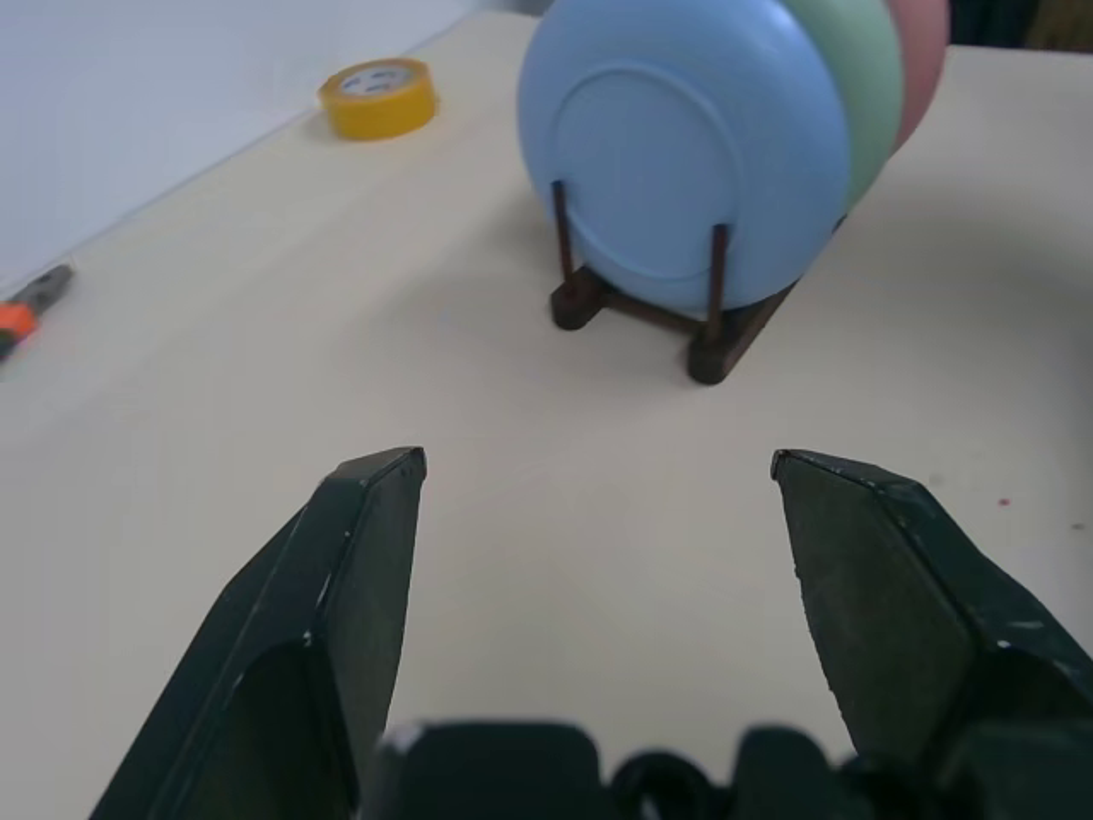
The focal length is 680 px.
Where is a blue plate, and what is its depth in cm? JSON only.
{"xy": [680, 115], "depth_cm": 29.2}
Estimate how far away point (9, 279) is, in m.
0.522
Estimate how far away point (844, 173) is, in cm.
29.0
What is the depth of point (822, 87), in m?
0.269
